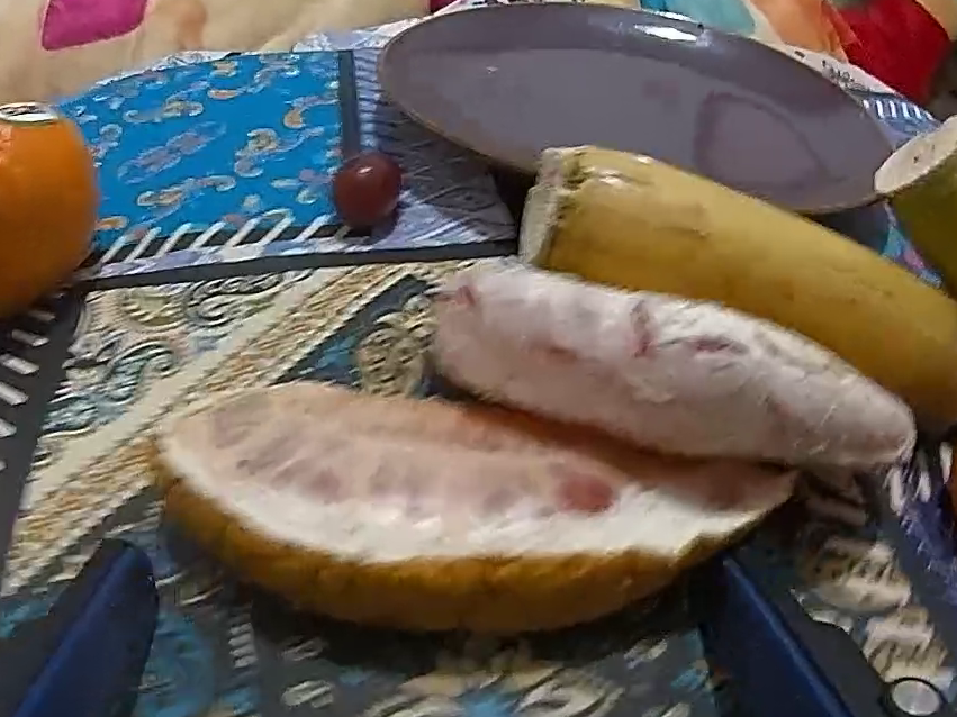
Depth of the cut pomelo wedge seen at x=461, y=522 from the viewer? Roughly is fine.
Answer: 10 cm
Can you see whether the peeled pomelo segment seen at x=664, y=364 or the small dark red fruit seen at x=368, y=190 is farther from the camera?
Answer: The small dark red fruit
